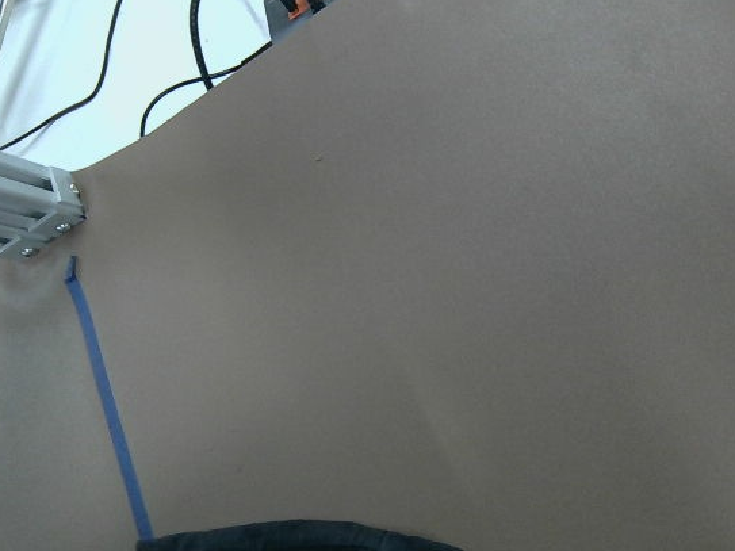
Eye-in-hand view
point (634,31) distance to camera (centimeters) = 28.9
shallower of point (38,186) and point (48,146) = point (38,186)
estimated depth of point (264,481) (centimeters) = 33.2
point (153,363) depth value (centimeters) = 37.3
